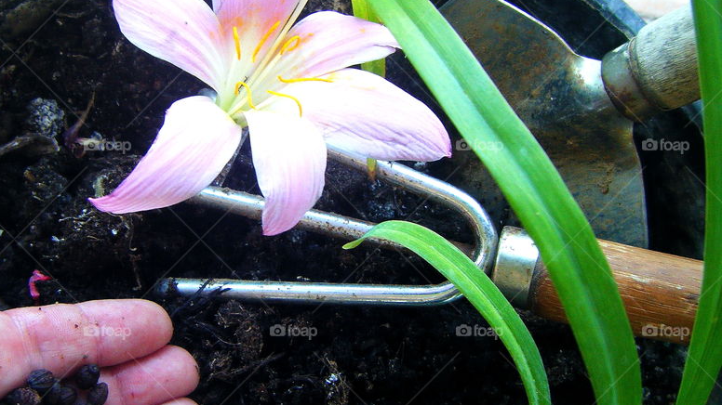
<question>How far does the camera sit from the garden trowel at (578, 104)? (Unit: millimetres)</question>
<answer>Roughly 298 millimetres.</answer>
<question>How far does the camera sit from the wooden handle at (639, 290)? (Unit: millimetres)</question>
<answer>Roughly 257 millimetres.</answer>
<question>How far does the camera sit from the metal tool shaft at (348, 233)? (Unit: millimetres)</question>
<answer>Roughly 280 millimetres.</answer>
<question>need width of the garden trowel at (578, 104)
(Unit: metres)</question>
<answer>Roughly 0.088 metres.</answer>
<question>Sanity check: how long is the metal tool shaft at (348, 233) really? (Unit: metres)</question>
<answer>Roughly 0.104 metres.</answer>
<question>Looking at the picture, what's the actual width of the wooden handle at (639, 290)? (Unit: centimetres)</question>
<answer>Roughly 2.4 centimetres.</answer>
